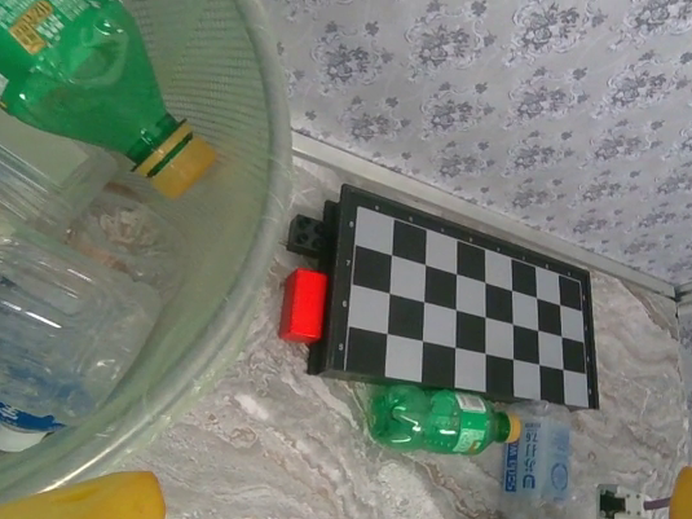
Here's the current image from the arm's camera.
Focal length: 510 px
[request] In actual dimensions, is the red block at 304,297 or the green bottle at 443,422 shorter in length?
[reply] The red block
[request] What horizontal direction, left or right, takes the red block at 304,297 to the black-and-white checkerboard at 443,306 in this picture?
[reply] Right
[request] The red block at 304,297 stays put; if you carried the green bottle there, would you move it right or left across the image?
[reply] Left
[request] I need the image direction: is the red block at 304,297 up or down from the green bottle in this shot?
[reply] Up
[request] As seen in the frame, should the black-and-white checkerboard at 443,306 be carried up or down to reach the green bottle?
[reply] Down
